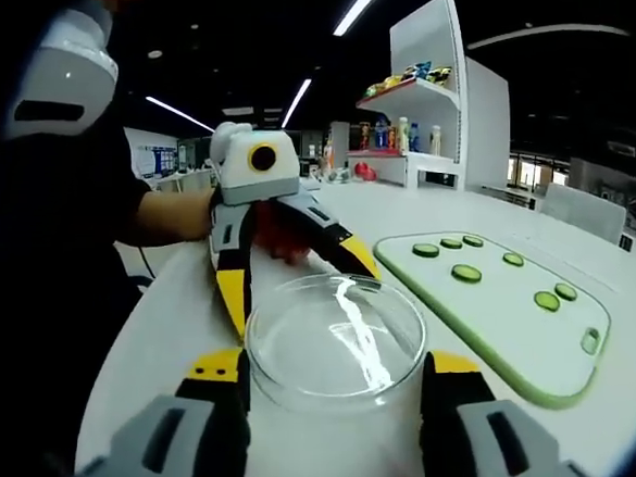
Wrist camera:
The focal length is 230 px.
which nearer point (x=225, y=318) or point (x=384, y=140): Point (x=225, y=318).
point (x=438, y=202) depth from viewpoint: 64 cm.
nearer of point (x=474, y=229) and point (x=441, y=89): Point (x=474, y=229).
